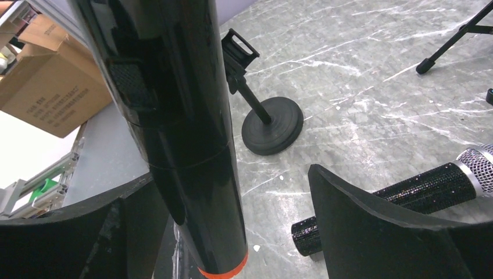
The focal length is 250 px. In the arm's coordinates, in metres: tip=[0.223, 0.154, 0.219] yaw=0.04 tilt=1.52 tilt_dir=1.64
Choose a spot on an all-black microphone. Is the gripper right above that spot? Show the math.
All-black microphone: at (457, 181)
Spot straight below the gripper: (336, 248)
Error right in the image ~ 0.134 m
Error up in the image ~ 0.036 m
Image right, in the arm's axes = (cos(yaw), sin(yaw)) = (cos(0.04), sin(0.04)) = (0.999, 0.040)
Image up, in the arm's axes = (-sin(yaw), cos(yaw)) = (-0.040, 0.999)
Move = error right * image right + error up * image up = 0.134 * (0.999, 0.040) + 0.036 * (-0.040, 0.999) = (0.132, 0.041) m
Target = tip + move = (0.223, 0.154) + (0.132, 0.041) = (0.355, 0.195) m
Distance to move = sqrt(0.132**2 + 0.041**2) = 0.138 m
Lined up (within 0.02 m)? 0.138 >= 0.02, so no
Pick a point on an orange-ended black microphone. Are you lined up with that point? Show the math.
Orange-ended black microphone: at (154, 43)
Spot straight below the gripper: (336, 248)
Error right in the image ~ 0.033 m (measured parallel to the ground, though from here the point appears left of the landing spot)
Error up in the image ~ -0.021 m (measured parallel to the ground, though from here the point appears above the landing spot)
Image right, in the arm's axes = (cos(yaw), sin(yaw)) = (cos(0.04), sin(0.04)) = (0.999, 0.040)
Image up, in the arm's axes = (-sin(yaw), cos(yaw)) = (-0.040, 0.999)
Move = error right * image right + error up * image up = 0.033 * (0.999, 0.040) + (-0.021) * (-0.040, 0.999) = (0.034, -0.020) m
Target = tip + move = (0.223, 0.154) + (0.034, -0.020) = (0.257, 0.134) m
Distance to move = sqrt(0.034**2 + (-0.020)**2) = 0.039 m
Lined up (within 0.02 m)? 0.039 >= 0.02, so no
